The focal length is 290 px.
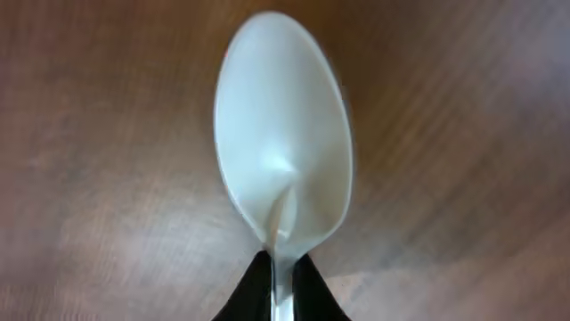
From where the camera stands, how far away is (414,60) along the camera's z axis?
0.242 ft

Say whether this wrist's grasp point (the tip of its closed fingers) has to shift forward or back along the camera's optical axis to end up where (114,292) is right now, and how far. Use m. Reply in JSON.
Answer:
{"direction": "forward", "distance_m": 0.023}

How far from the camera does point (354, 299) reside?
0.103m

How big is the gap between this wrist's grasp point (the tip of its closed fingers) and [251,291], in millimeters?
30

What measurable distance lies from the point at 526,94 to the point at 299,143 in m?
0.060

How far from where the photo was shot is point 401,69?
75mm

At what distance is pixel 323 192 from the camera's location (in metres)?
0.089

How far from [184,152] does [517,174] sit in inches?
3.85

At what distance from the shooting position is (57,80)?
0.088 meters

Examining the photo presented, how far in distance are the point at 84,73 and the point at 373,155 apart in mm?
90

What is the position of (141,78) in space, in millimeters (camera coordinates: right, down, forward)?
(-42, -24, 85)

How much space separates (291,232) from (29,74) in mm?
96

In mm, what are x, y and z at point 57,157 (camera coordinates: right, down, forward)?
(-77, -1, 98)

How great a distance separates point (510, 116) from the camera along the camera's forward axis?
7.6 cm

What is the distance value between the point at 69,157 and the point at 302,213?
0.081m

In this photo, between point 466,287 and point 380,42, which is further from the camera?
point 466,287

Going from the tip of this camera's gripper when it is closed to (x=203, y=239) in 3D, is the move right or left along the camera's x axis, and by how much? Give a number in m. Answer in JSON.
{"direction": "left", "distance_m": 0.028}

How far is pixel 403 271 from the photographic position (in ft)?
0.315

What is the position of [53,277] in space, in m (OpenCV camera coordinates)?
(-0.095, 0.049, 0.119)

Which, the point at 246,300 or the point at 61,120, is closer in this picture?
the point at 246,300

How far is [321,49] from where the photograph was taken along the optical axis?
0.076 meters

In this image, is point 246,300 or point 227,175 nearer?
point 246,300

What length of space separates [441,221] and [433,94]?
3.9 centimetres

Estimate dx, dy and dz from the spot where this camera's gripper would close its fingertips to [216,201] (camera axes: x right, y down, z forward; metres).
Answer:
(-0.022, -0.021, 0.001)

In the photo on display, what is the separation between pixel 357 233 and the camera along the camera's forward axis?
3.68 inches
